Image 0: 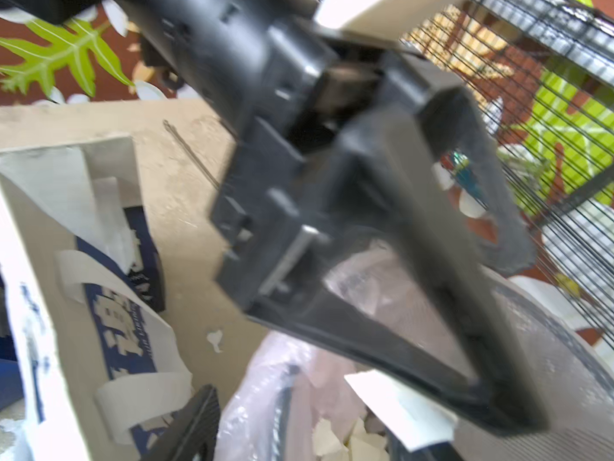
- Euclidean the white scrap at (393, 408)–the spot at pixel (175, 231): 475 millimetres
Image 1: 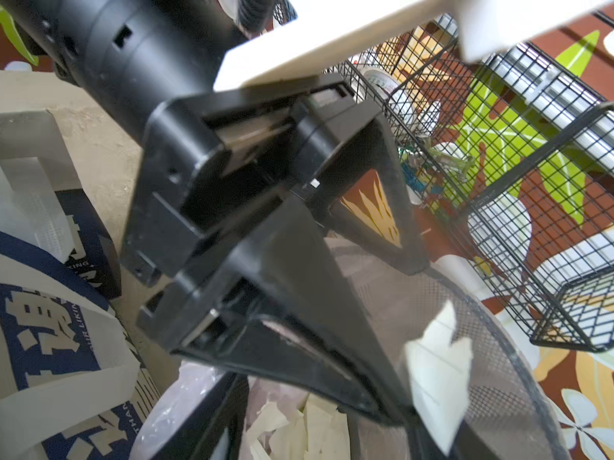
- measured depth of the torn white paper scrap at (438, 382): 72 millimetres
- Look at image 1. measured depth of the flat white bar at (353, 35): 60 millimetres
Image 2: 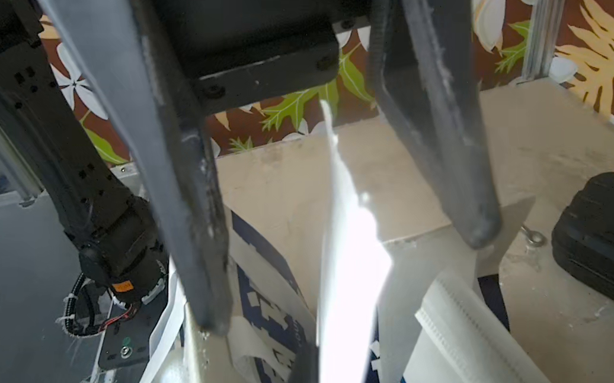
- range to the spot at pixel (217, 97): 134 millimetres
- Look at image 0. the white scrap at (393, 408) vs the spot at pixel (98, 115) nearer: the white scrap at (393, 408)
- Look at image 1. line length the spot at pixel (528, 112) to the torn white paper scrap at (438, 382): 331 millimetres
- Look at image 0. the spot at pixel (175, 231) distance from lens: 488 millimetres
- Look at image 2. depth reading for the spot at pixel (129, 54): 81 millimetres
